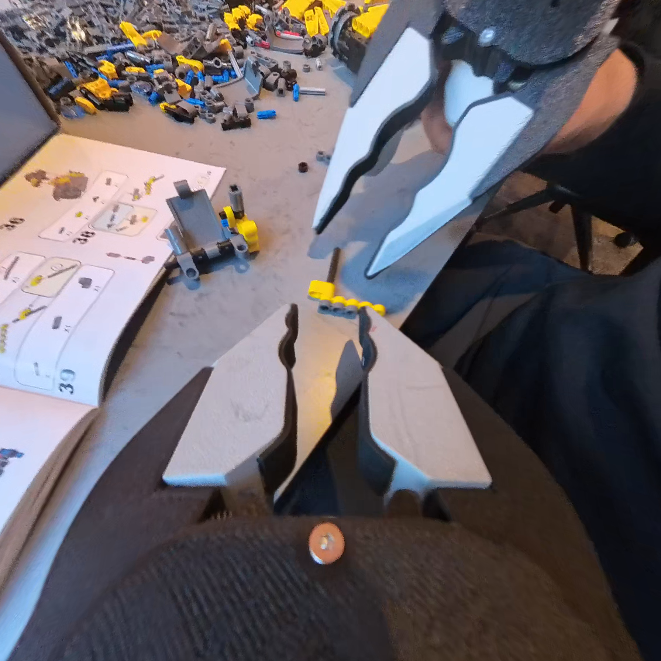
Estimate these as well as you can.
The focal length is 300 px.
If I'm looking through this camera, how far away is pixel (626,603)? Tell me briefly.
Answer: The camera is separated from pixel (626,603) by 12.0 centimetres.
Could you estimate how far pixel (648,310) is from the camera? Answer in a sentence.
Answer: The distance from the camera to pixel (648,310) comes out to 16.2 centimetres.
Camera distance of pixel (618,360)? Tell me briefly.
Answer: The image puts pixel (618,360) at a depth of 15.8 centimetres.
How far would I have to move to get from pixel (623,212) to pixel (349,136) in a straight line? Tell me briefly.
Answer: Pixel (623,212) and pixel (349,136) sit about 25.8 centimetres from each other.
